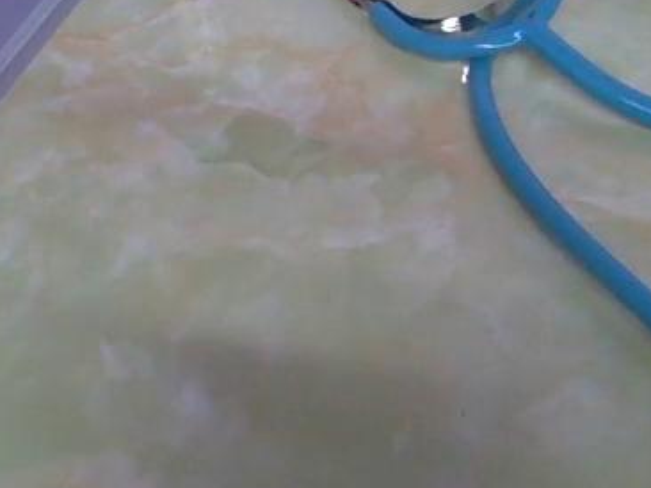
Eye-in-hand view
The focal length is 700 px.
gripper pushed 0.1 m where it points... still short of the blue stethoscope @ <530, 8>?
yes
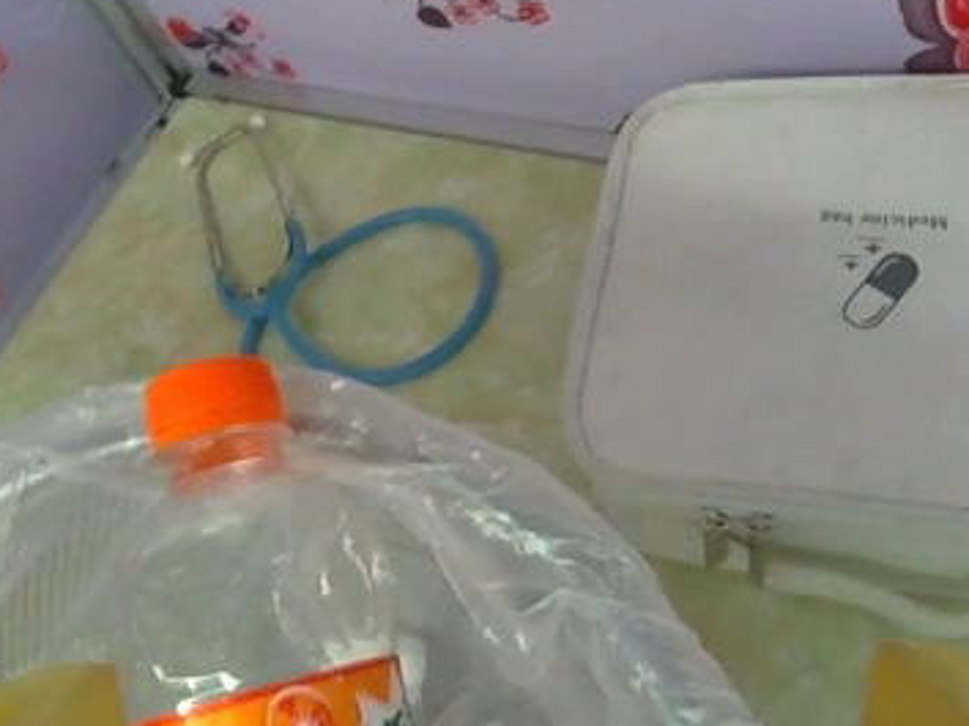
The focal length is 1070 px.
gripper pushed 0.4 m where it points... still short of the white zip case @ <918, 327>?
no
